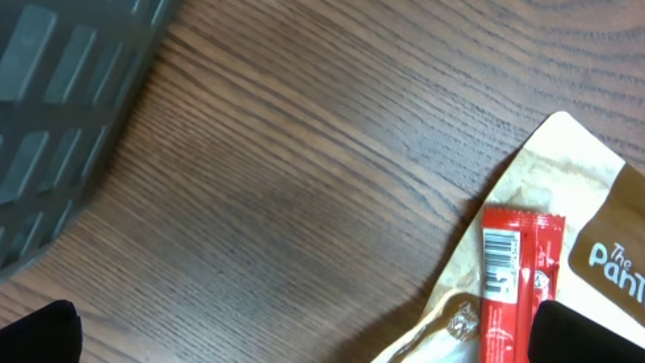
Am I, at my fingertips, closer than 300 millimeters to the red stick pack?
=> Yes.
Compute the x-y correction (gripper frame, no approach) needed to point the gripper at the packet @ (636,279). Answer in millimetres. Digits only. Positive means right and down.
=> (+158, +58)
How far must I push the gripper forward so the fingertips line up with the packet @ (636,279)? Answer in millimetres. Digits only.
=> 85
